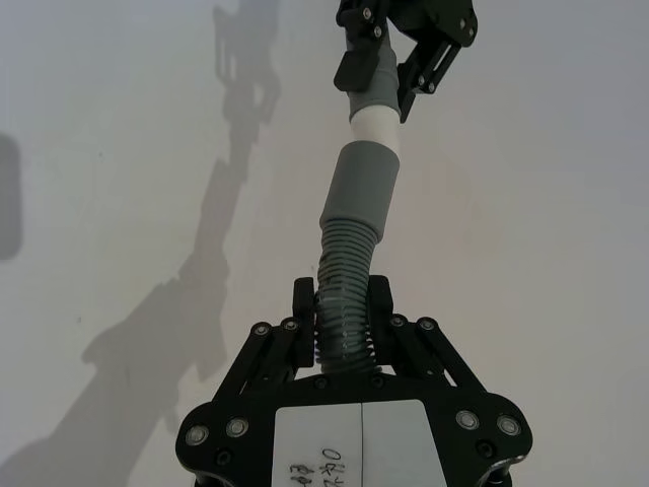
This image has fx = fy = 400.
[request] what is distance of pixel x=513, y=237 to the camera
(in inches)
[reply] Around 15.9 in.
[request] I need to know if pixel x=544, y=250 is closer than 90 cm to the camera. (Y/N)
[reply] Y.
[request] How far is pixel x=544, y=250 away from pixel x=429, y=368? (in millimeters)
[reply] Around 336 mm.
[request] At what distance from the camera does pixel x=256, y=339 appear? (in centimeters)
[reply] Around 14.6 cm.
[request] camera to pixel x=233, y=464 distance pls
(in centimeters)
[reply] Around 9.6 cm.
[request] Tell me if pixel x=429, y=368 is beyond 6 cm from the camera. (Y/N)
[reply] Y.
